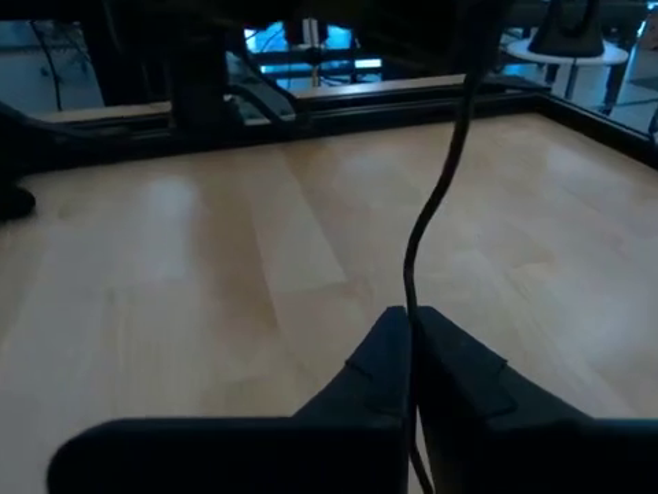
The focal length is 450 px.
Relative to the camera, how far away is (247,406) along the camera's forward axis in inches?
7.44

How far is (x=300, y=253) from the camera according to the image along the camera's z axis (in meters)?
0.281

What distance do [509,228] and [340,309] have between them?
0.448 feet

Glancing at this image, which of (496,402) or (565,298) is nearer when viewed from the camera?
(496,402)

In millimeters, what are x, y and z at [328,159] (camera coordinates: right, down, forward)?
(0, -77, 398)

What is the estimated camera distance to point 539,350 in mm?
203

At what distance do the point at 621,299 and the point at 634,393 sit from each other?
6.5 centimetres

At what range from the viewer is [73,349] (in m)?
0.223

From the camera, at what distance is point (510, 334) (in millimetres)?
213

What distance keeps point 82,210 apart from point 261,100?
0.185 m

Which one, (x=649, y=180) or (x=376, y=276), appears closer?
(x=376, y=276)

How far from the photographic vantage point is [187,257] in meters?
0.283

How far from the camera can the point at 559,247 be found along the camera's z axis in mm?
271

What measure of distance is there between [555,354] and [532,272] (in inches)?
2.54

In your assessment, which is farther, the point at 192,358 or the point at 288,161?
the point at 288,161

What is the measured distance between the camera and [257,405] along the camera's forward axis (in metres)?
0.189

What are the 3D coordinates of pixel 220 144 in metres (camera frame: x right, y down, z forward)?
(-0.100, -0.094, 0.423)

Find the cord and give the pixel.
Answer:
[431,210]
